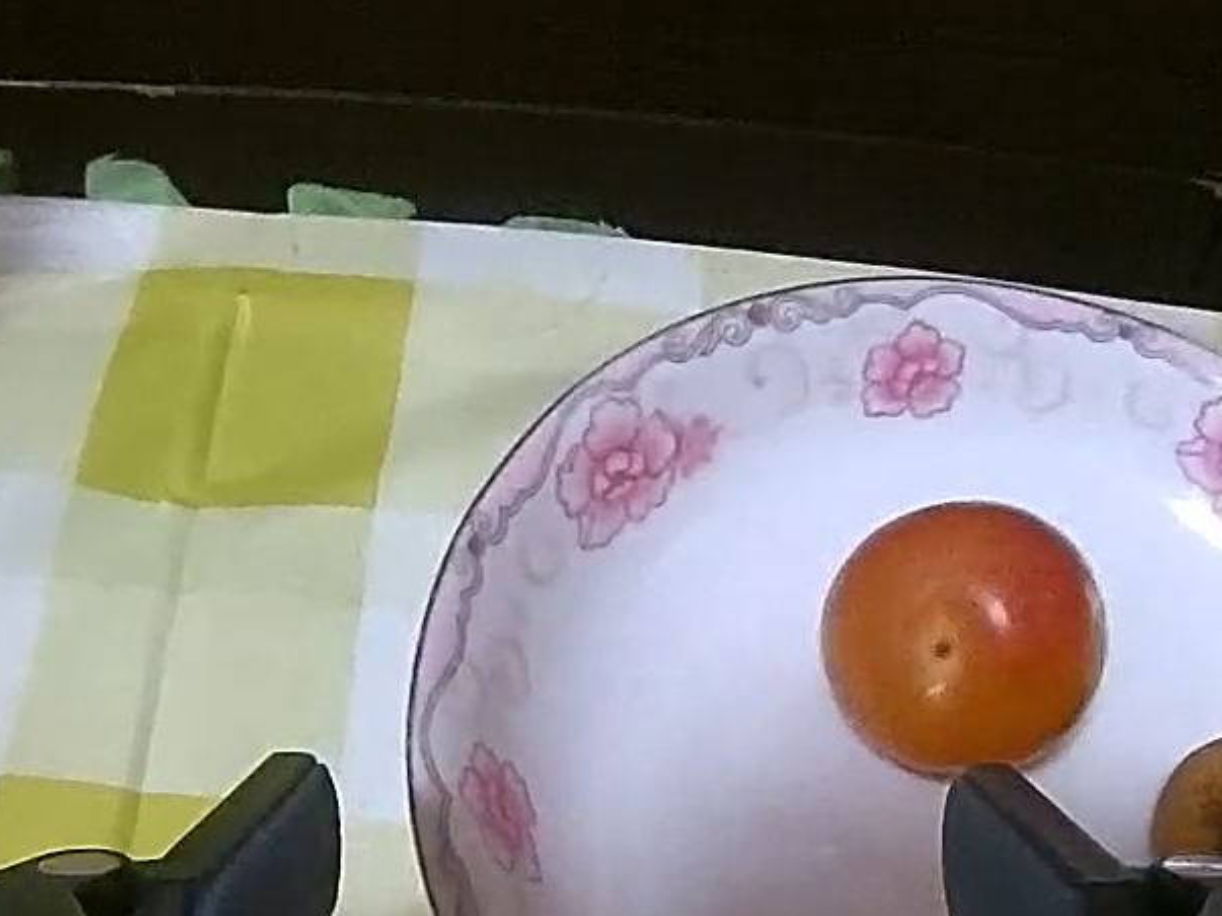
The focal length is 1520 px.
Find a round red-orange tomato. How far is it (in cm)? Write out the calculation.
Pixel: (961, 637)
Edge pixels: (822, 660), (1103, 616)
Size in pixels = sqrt((1103 - 822)^2 + (660 - 616)^2) = 284 px
Physical size ≈ 4.4 cm
Depth = focal length * physical size / size in pixels = 1520 * 4.4 / 284 = 23.5 cm
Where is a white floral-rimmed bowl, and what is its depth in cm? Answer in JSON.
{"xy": [657, 475], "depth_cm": 25.3}
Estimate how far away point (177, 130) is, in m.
0.35
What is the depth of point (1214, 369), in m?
0.27
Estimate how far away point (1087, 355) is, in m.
0.27
